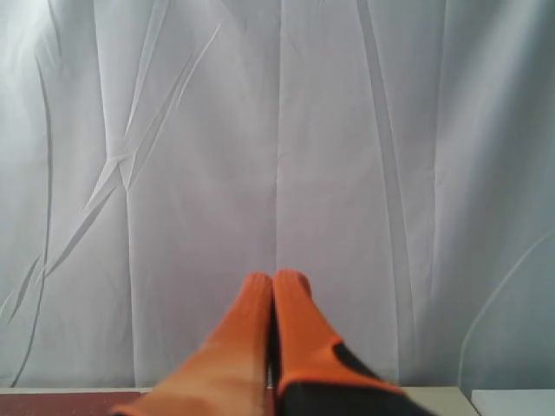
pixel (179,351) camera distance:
29.9 in.
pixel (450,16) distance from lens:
26.4 in.
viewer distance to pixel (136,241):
28.4 in.
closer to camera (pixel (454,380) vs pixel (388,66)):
Pixel (388,66).
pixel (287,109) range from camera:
27.1 in.
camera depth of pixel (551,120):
27.6 in.
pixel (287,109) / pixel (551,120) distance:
16.9 in.
